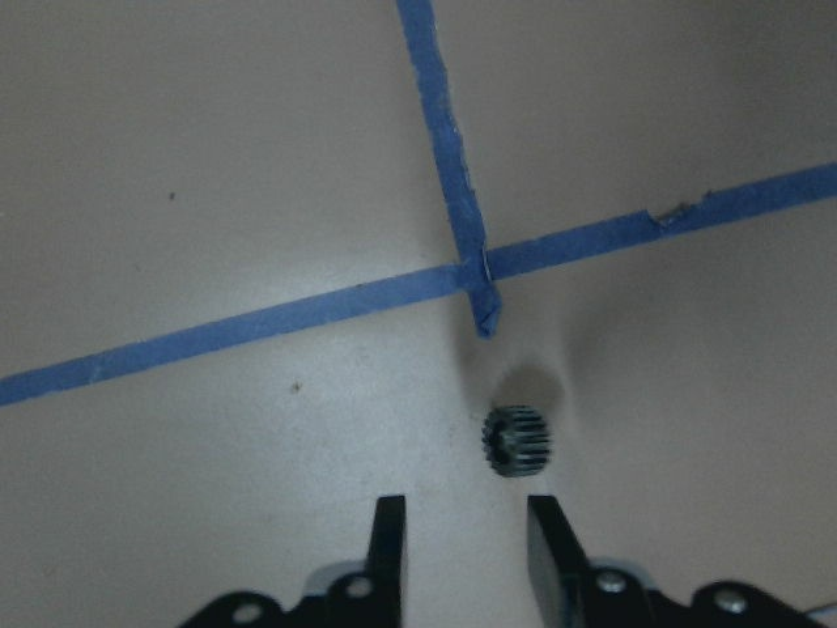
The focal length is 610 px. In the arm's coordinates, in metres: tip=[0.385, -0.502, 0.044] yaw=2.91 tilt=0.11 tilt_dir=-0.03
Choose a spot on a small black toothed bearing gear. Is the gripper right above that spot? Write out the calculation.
Small black toothed bearing gear: at (515, 437)
Going straight down, the gripper lands at: (472, 460)
Gap right in the image ≈ 0.014 m
Gap up in the image ≈ 0.013 m
Image right, in the arm's axes = (cos(yaw), sin(yaw)) = (cos(2.91), sin(2.91)) = (-0.973, 0.230)
Image up, in the arm's axes = (-sin(yaw), cos(yaw)) = (-0.230, -0.973)
Move = gap right × image right + gap up × image up = 0.014 × (-0.973, 0.230) + 0.013 × (-0.230, -0.973) = (-0.017, -0.009) m
Target = tip + move = (0.385, -0.502) + (-0.017, -0.009) = (0.368, -0.511) m
Length of the move = √((-0.017)² + (-0.009)²) = 0.019 m
Lined up (within 0.02 m)? 0.019 < 0.02, so yes
